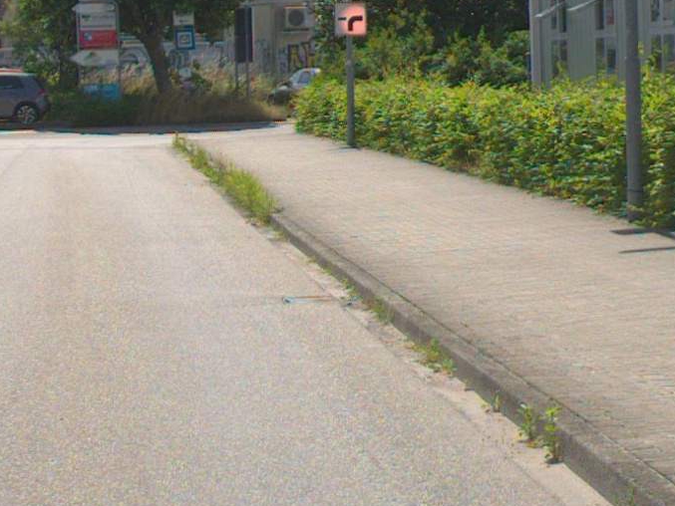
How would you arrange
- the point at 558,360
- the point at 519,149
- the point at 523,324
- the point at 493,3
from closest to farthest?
the point at 558,360 < the point at 523,324 < the point at 519,149 < the point at 493,3

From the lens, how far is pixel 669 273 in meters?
22.4

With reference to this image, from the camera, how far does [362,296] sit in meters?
23.4

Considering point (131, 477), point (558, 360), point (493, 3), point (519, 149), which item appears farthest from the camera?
point (493, 3)

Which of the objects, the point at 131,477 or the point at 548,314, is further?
the point at 548,314

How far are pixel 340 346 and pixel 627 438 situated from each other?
21.3 feet

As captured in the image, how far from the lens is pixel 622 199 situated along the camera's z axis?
32042 millimetres

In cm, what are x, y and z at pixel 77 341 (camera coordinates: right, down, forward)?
(-148, 50, 1949)

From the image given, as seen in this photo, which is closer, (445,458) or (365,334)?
(445,458)

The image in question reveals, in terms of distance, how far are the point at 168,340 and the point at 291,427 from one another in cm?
496

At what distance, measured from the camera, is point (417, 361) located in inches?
716

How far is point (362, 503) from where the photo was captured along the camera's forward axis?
12.2m

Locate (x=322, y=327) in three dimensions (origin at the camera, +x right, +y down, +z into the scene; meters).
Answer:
(-0.09, 0.44, 20.62)

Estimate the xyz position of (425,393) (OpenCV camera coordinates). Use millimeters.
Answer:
(416, 666, 16257)

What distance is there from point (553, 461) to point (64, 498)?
2.14 metres

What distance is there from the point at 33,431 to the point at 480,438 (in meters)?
1.91

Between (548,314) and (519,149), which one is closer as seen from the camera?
(548,314)

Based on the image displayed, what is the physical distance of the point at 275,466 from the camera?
43.8 ft

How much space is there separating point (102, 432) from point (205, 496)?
7.54ft

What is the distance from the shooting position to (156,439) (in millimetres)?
14200

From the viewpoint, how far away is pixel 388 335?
2009 centimetres

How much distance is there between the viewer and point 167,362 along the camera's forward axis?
18156 mm

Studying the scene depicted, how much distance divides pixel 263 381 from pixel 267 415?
1.74 meters
